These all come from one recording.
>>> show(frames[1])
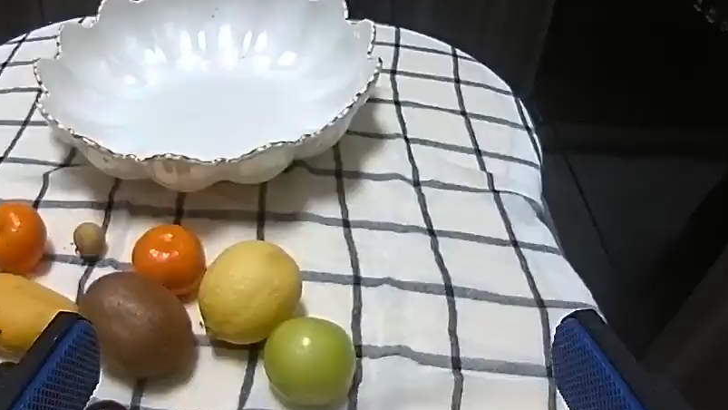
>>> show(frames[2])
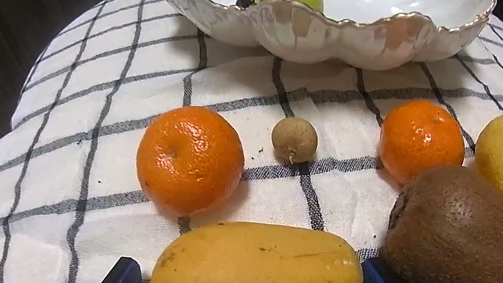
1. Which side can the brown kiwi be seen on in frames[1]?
left
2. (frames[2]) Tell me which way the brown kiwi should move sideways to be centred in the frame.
left
